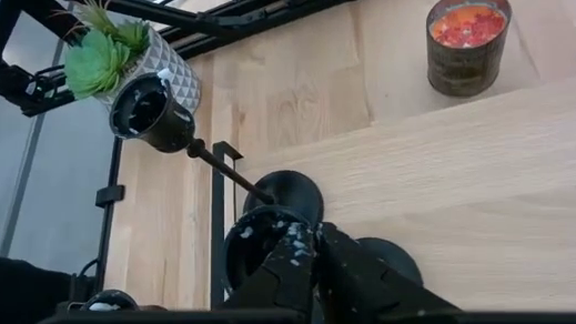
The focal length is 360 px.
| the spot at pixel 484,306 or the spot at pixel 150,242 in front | spot at pixel 484,306 |
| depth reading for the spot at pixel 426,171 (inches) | 11 |
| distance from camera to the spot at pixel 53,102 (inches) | 29 |
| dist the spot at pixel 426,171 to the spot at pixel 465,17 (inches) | 8 |
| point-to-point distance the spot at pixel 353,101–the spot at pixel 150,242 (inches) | 14 |
